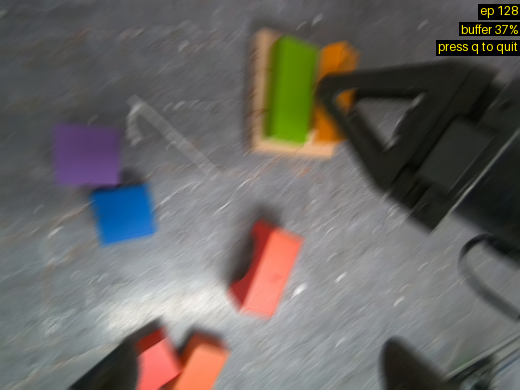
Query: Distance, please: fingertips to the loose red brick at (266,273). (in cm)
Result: 9.1
